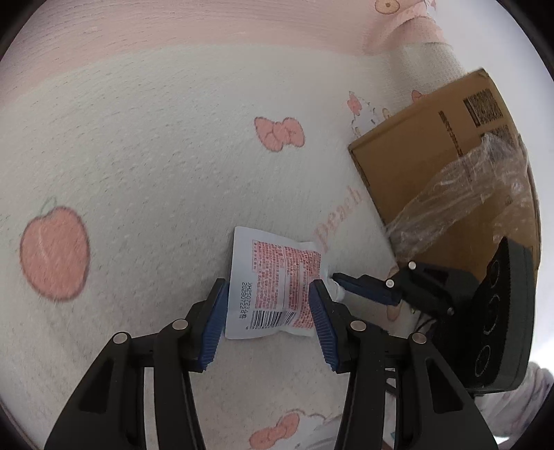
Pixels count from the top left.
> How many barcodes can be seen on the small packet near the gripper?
There is one barcode on the packet.
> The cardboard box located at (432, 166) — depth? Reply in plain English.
15.0 centimeters.
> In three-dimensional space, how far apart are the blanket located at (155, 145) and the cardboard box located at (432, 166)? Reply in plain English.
I'd say 22.5 centimeters.
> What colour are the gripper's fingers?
The gripper's fingers are black.
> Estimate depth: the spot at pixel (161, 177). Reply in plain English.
10.9 centimeters, roughly.
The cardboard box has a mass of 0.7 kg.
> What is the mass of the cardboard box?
0.7 kg
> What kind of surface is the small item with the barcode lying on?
It is lying on a soft, pale fabric printed with fruit and bows.
